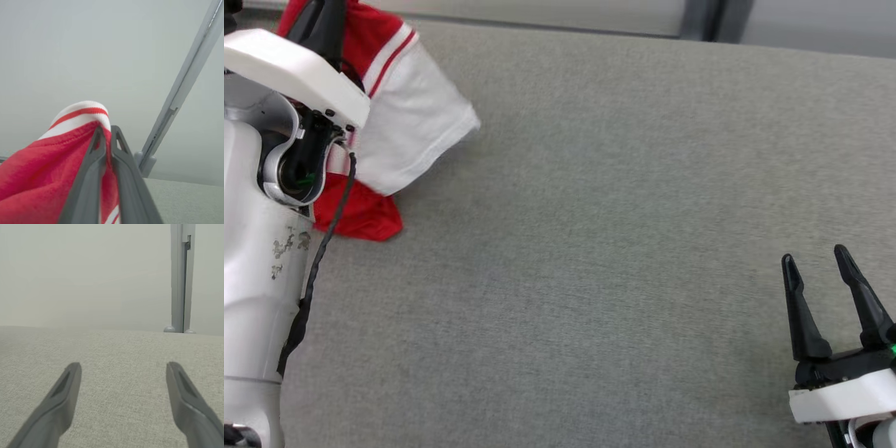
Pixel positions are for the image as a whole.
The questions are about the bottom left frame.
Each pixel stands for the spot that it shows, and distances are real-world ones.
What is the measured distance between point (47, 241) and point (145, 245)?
33.7cm

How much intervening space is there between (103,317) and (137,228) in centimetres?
31.1

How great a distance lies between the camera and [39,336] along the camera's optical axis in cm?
42.2

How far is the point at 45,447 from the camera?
0.06 m

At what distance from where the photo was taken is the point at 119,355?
30.3 centimetres

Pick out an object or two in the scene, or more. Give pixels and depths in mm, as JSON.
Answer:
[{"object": "metal post", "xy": [179, 254], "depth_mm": 593}]

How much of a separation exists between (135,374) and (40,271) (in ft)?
2.21

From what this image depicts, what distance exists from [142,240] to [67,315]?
0.40 meters

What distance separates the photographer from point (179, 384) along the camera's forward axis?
0.09 metres

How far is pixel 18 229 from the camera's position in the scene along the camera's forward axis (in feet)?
2.47

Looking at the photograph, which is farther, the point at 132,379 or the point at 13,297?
the point at 13,297

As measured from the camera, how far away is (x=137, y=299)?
2.289ft

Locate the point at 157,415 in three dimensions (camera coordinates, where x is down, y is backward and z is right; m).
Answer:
(0.074, -0.190, 0.043)

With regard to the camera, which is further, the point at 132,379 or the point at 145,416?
the point at 132,379

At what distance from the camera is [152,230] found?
593 mm

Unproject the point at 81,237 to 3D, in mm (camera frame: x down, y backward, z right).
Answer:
(-308, -678, -93)

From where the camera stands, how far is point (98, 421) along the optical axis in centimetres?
19.4

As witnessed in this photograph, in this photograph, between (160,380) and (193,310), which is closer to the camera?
(160,380)
